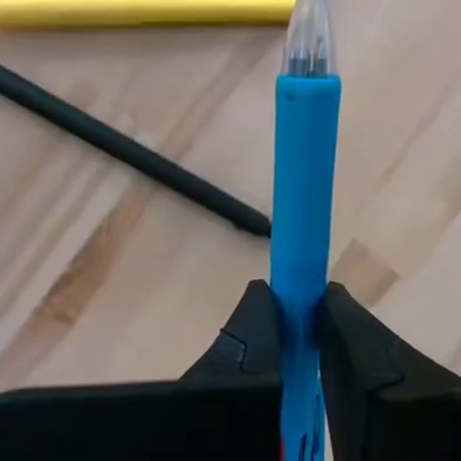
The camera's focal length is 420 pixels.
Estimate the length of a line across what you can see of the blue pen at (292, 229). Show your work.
True size ≈ 1.2 cm
Opposite edges: (273, 229), (329, 231)
Size in pixels = √((329 - 273)² + (231 - 229)²) = 56 px
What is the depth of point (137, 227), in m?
0.17
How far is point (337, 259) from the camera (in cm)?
19.5
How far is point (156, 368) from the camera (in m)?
0.18
